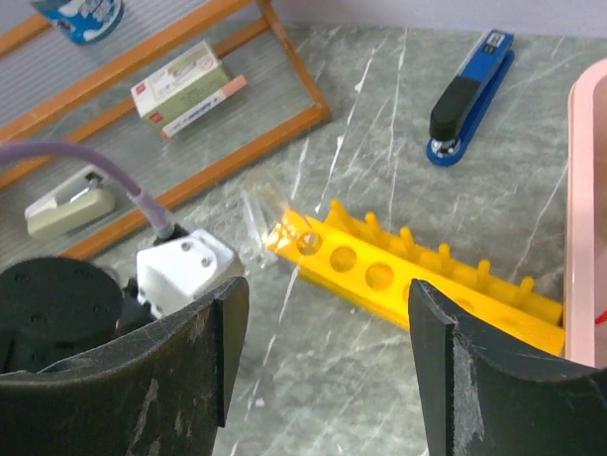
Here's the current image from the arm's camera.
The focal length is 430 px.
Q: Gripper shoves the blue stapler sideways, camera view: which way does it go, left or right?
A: right
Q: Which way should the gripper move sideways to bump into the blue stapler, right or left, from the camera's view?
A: right
